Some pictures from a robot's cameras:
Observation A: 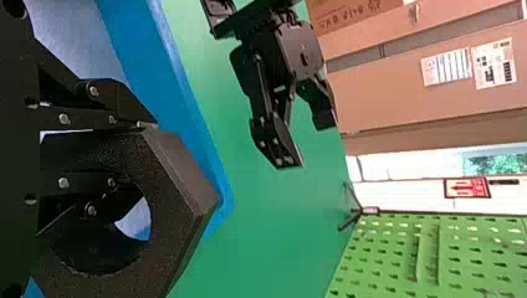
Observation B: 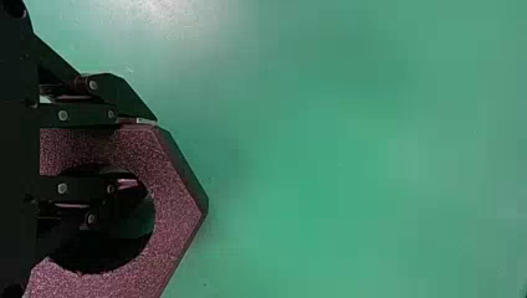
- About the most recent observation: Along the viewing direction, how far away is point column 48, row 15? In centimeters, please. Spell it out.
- nineteen centimetres
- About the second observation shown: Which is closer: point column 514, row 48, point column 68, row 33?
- point column 68, row 33
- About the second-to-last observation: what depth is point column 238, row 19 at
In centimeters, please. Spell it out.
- twenty-four centimetres
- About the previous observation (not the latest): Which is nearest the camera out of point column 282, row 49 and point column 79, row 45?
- point column 282, row 49
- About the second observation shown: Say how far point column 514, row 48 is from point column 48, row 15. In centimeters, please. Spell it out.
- forty-two centimetres
